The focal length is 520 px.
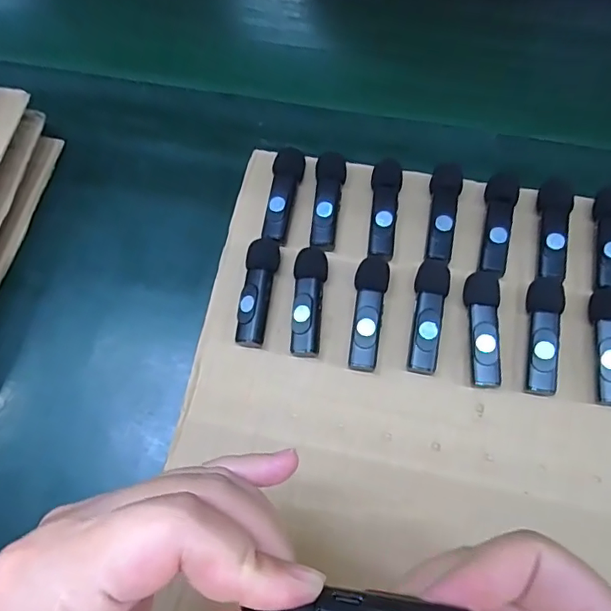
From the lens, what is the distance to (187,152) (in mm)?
377

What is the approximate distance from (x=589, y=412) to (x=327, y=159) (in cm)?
21.1

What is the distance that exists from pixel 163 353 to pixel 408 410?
0.165m

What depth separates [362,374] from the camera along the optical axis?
295 millimetres

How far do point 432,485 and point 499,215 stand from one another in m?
0.161

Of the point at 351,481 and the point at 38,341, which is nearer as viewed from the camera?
the point at 351,481

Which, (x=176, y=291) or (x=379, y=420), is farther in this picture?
(x=176, y=291)

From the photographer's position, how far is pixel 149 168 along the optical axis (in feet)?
1.226

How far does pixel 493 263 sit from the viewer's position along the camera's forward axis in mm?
302

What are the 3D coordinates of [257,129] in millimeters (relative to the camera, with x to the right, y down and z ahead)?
(-35, -129, 380)

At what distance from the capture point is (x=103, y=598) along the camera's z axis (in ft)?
0.402

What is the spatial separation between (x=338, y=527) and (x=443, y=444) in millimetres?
71

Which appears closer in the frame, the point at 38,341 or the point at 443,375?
the point at 443,375

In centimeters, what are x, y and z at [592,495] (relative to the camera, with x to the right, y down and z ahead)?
(14.7, 9.8, 26.7)

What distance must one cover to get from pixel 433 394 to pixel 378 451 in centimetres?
4.4

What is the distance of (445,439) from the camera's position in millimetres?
280

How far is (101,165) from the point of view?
37.6cm

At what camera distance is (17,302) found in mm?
347

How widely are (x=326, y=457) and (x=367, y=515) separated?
0.036 metres

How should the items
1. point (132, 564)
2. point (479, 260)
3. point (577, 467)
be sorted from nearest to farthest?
point (132, 564) < point (577, 467) < point (479, 260)

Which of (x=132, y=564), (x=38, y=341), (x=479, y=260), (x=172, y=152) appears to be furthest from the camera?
(x=172, y=152)

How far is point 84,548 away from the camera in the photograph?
0.126 metres

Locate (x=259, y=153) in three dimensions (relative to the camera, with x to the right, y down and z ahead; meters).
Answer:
(-0.031, -0.102, 0.347)
